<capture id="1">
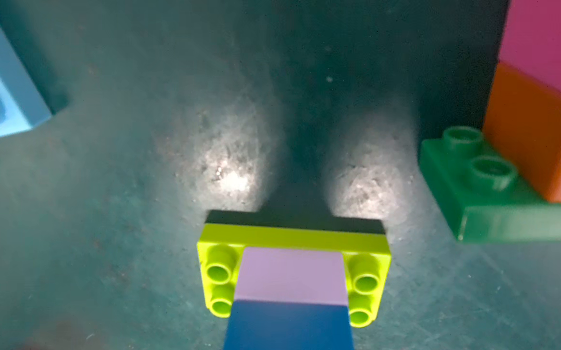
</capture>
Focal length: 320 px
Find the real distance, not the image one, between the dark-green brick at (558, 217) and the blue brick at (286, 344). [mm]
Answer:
Approximately 62 mm
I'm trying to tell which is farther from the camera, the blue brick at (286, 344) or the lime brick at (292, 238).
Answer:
The lime brick
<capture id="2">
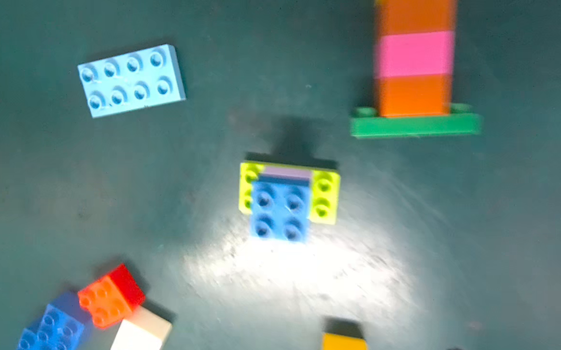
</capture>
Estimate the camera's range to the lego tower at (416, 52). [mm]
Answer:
Approximately 167 mm
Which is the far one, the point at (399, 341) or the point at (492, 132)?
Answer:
The point at (399, 341)
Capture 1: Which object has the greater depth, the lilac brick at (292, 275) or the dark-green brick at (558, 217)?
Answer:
The lilac brick
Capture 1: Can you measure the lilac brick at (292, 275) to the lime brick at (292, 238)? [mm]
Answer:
Approximately 17 mm
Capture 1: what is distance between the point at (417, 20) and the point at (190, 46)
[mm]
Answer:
Approximately 56 mm
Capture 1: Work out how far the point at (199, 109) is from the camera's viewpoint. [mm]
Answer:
Approximately 93 mm
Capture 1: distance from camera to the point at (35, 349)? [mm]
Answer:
Approximately 157 mm
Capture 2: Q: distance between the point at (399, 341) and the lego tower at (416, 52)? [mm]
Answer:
Approximately 185 mm
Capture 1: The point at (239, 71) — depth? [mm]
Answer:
Approximately 87 mm
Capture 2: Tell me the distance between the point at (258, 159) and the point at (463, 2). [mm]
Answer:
Approximately 147 mm
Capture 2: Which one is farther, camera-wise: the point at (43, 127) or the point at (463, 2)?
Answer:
The point at (43, 127)
